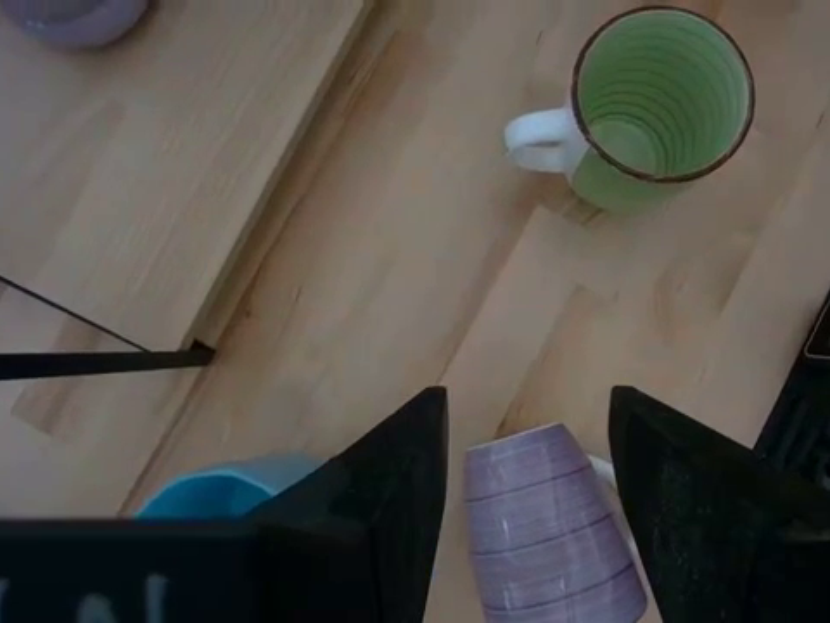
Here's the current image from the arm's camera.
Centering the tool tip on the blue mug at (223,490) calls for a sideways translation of 147 millimeters left.
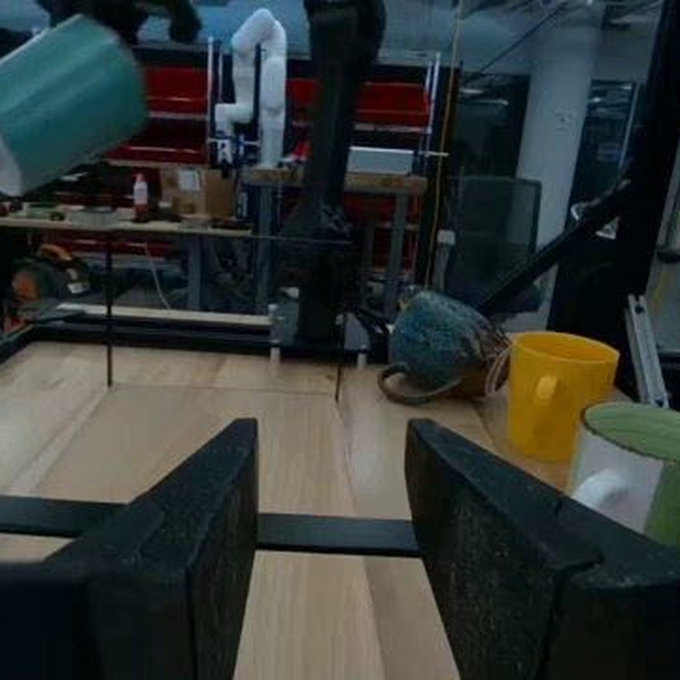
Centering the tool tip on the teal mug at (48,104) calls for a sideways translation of 183 millimeters left.
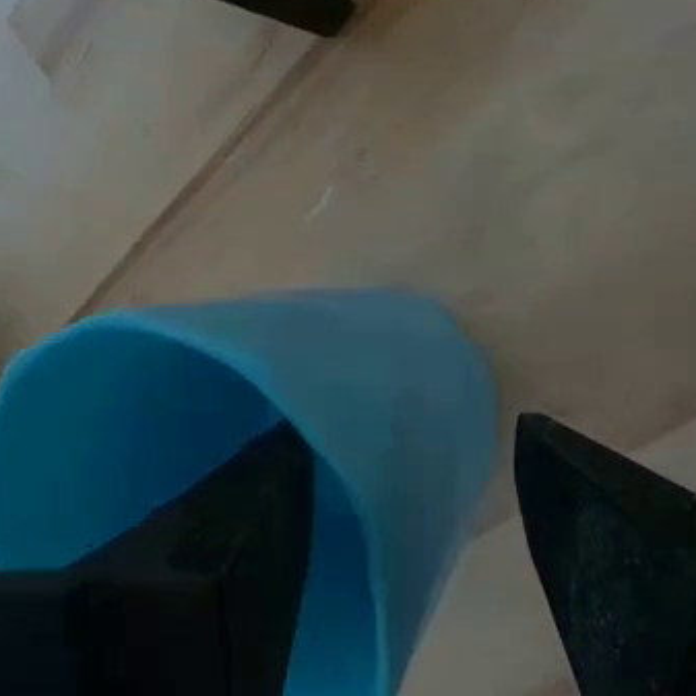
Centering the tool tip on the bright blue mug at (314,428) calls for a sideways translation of 17 millimeters left.
